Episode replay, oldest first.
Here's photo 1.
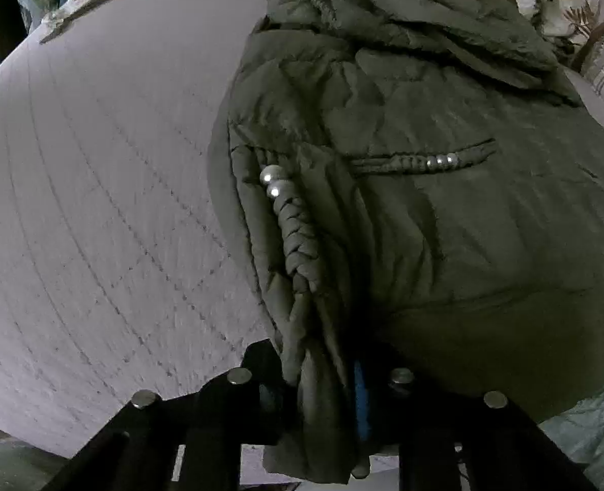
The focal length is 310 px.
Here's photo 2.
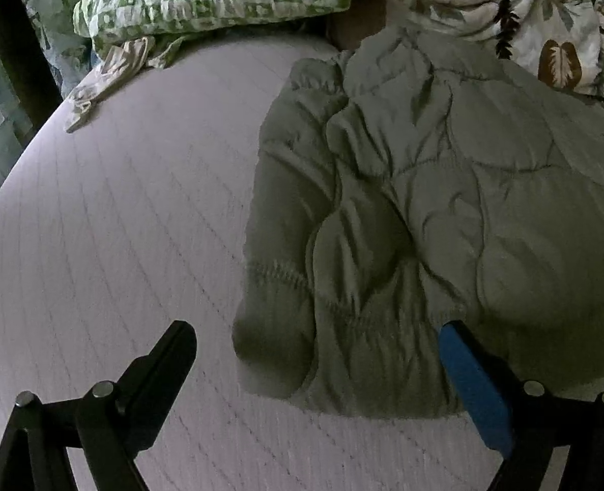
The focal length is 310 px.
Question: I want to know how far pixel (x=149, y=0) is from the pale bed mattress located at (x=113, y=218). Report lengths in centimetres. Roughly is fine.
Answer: Around 39 centimetres, point to point.

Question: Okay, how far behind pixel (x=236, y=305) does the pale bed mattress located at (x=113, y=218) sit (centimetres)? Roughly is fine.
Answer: Something like 5 centimetres.

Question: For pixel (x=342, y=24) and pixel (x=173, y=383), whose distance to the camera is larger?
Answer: The farther one is pixel (x=342, y=24).

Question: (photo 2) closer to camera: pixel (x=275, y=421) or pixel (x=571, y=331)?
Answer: It's pixel (x=571, y=331).

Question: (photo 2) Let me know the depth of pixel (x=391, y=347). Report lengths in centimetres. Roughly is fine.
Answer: About 13 centimetres from the camera.

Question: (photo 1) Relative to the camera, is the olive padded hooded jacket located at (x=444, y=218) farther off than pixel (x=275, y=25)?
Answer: Nope

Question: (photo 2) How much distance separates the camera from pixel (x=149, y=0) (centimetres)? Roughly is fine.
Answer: Somewhere near 35 centimetres.

